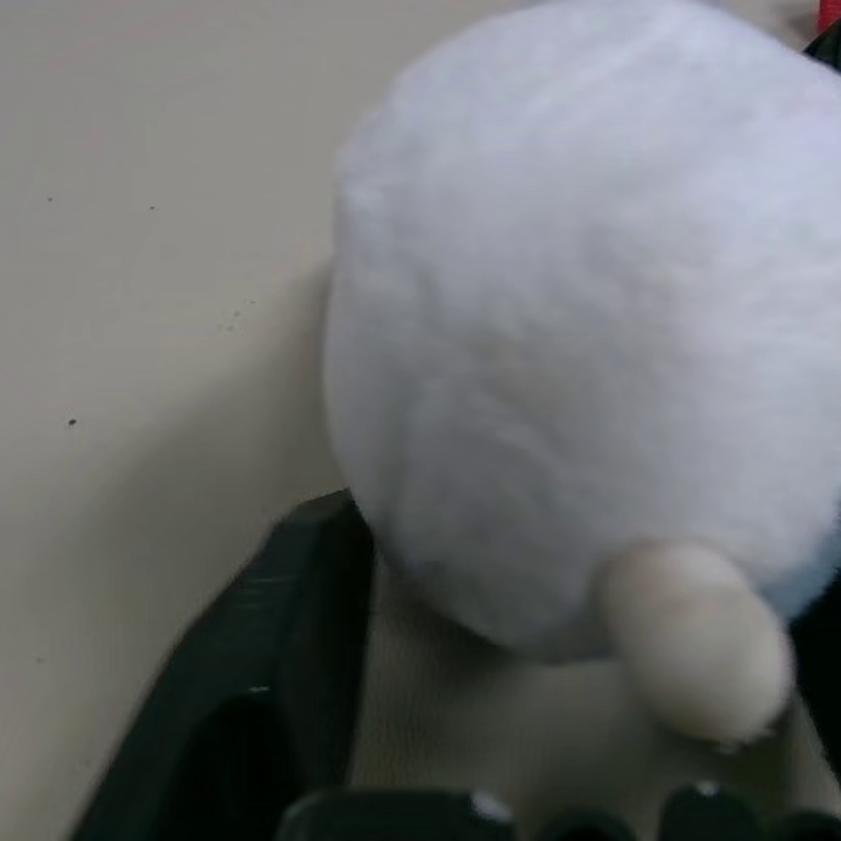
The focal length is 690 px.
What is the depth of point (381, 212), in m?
0.07
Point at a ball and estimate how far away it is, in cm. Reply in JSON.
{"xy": [638, 353], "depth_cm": 5.6}
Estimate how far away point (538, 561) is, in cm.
6.2
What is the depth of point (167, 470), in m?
0.12
